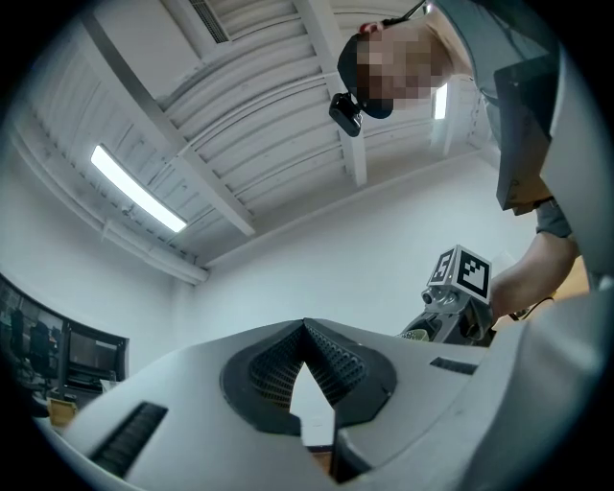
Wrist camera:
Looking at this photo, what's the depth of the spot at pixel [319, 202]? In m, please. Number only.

1.52

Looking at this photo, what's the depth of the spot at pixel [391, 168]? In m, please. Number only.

1.45

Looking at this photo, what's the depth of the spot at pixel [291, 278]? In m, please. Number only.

1.38

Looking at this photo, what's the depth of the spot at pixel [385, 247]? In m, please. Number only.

1.18

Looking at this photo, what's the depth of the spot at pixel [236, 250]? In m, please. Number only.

1.72

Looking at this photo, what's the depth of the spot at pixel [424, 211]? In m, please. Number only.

1.18

